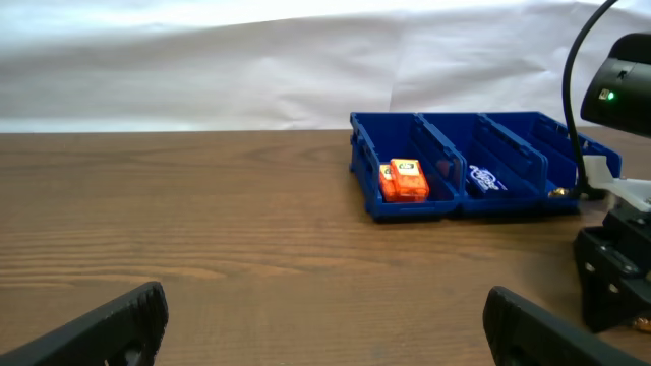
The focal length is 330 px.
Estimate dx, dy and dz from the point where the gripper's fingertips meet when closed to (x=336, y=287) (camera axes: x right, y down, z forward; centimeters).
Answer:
(1.6, 6.1, 21.3)

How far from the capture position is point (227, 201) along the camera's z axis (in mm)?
419

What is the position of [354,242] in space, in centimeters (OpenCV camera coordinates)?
(4.0, 6.4, 36.3)

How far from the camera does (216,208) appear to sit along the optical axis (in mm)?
405

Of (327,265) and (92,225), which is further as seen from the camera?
(92,225)

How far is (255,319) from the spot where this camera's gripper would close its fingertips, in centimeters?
20.4

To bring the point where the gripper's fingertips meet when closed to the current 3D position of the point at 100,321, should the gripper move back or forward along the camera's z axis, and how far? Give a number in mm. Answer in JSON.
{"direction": "back", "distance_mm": 23}

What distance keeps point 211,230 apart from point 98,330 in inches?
12.13

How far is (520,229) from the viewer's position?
0.389 metres

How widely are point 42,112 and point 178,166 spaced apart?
0.288 m

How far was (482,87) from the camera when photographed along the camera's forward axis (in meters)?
0.591

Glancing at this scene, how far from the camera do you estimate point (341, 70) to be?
55.2 cm

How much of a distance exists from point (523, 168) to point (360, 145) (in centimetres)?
19.7

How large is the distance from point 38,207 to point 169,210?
6.19 inches

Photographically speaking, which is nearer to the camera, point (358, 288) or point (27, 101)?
point (358, 288)

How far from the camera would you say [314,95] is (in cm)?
57.1

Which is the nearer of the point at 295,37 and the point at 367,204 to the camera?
the point at 367,204

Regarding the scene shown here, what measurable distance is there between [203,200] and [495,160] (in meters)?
0.387

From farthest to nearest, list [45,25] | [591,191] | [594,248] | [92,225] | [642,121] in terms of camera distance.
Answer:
[45,25], [92,225], [591,191], [594,248], [642,121]

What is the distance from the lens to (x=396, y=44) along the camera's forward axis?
1.758 ft

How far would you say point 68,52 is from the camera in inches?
20.15

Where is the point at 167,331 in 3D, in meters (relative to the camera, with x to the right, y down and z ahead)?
(-0.122, 0.120, 0.265)

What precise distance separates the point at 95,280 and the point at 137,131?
0.354 meters

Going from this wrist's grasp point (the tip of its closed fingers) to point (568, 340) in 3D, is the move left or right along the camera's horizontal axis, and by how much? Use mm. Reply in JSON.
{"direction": "right", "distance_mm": 49}

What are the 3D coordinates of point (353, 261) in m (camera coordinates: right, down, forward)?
(0.036, 0.080, 0.337)

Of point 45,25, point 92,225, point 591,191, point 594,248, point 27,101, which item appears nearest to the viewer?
point 594,248

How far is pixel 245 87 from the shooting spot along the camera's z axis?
0.557m
